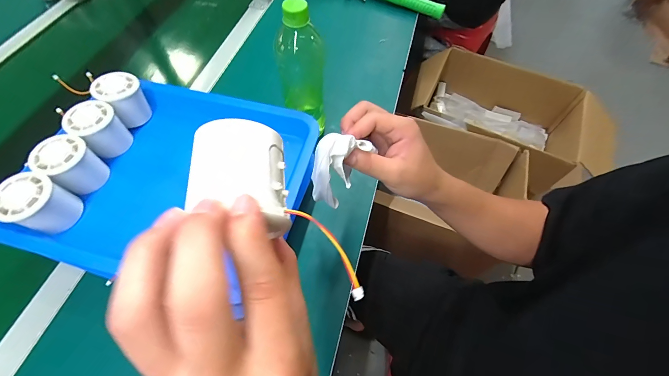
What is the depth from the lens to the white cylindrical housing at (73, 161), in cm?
36.4
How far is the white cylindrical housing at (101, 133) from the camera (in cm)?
39.4
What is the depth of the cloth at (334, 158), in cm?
28.6
